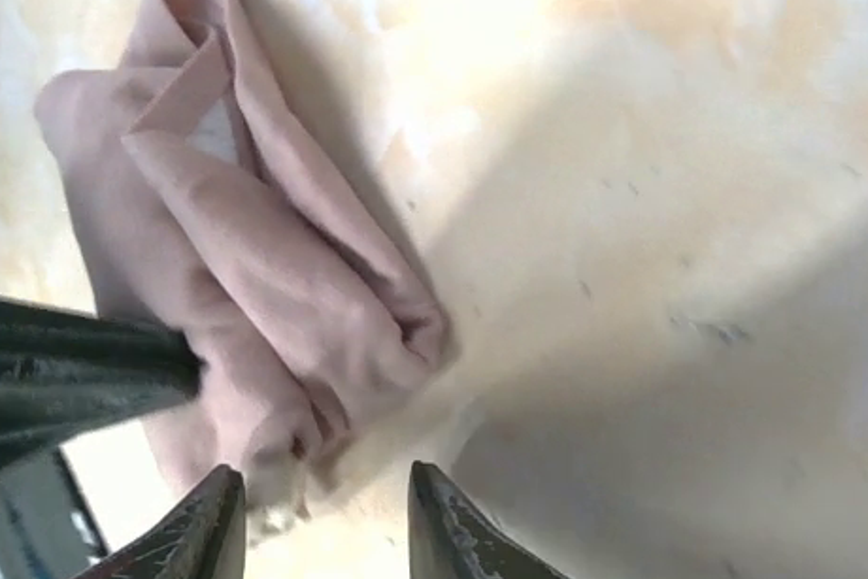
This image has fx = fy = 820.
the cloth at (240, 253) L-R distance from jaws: left 1.5 cm
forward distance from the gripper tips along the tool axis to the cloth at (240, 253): 2.9 cm
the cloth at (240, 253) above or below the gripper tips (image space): above
